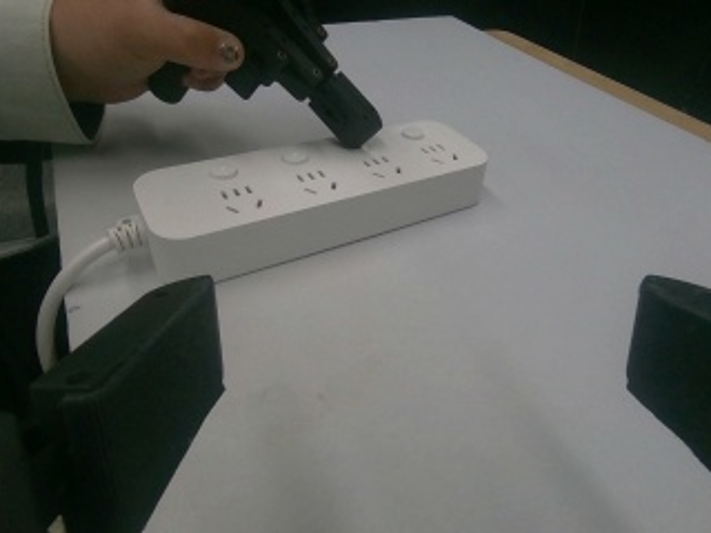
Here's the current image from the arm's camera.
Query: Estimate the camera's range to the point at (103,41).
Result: About 27 centimeters.
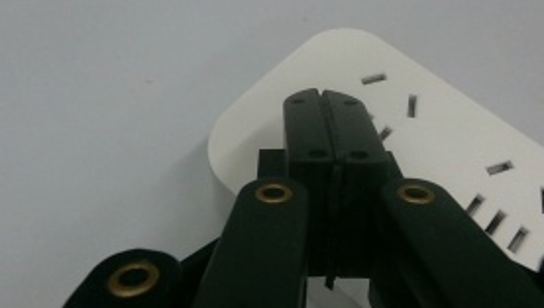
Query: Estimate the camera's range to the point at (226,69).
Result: About 16 centimeters.
